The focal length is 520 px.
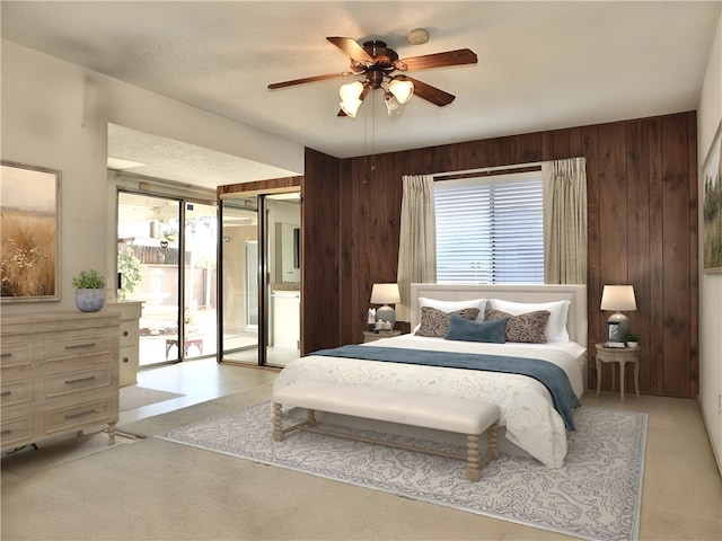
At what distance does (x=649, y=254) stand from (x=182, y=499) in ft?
15.3

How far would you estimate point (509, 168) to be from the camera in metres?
5.75

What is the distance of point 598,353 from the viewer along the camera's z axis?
192 inches

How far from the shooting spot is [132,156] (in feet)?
16.8

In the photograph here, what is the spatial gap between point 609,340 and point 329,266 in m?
3.37

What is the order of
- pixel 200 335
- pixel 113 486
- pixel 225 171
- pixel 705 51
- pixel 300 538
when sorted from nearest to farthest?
pixel 300 538
pixel 113 486
pixel 705 51
pixel 225 171
pixel 200 335

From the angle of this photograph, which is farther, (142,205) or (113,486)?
(142,205)

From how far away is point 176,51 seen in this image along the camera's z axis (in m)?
3.54

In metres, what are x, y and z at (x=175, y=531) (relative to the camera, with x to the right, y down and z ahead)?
(-0.87, 1.22, 2.41)

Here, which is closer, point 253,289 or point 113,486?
point 113,486

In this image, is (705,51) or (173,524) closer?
(173,524)

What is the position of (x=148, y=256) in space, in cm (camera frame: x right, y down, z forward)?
(-273, -18, 662)

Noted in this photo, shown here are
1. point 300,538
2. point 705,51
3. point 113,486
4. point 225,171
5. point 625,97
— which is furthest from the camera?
point 225,171

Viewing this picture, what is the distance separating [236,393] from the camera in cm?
517

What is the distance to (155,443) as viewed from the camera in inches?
144

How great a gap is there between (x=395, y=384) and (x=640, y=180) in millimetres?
3391

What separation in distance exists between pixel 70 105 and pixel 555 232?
4545 millimetres

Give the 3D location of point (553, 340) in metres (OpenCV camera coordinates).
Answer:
(1.86, 0.68, 4.99)

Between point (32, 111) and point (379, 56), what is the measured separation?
93.5 inches

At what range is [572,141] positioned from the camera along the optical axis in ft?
17.9

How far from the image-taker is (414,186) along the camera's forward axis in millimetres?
6289

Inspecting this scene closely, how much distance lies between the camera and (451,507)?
264 centimetres

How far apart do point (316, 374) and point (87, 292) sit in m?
1.73
